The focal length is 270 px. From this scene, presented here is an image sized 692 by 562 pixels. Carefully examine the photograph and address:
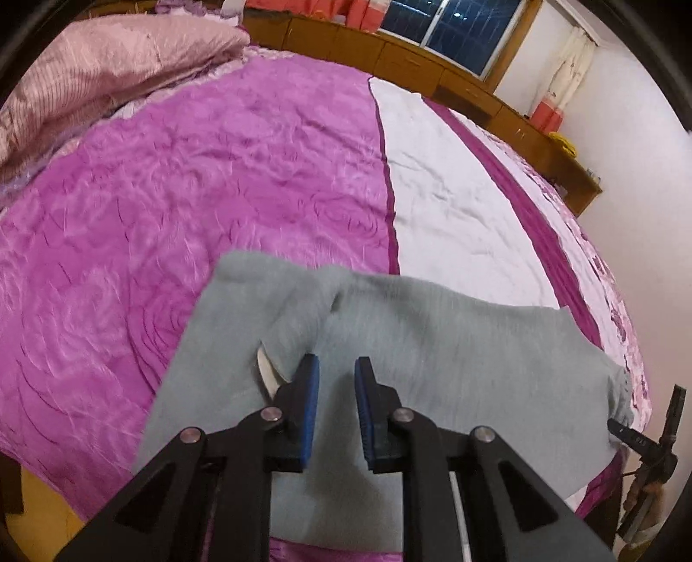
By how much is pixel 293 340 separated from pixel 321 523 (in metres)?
0.089

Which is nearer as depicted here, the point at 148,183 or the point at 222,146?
the point at 148,183

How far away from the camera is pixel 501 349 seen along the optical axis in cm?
17.8

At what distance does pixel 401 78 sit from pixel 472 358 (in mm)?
2325

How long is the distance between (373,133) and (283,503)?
478 millimetres

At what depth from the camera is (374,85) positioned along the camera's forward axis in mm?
764

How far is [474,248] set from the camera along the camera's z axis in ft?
0.889

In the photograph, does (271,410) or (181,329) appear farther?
(181,329)

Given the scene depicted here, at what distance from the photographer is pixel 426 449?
0.059 m

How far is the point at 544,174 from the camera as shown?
1623 millimetres

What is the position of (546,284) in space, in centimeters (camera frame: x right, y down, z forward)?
(31.4, -1.6, 29.8)

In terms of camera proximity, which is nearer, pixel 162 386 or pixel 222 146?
pixel 162 386

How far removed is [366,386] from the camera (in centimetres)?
9.7

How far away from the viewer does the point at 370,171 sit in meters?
0.307

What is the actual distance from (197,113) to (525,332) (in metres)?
0.485

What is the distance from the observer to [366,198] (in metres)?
0.255

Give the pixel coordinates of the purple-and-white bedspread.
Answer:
[216, 172]

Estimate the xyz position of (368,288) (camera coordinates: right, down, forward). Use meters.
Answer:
(0.021, -0.004, 0.161)
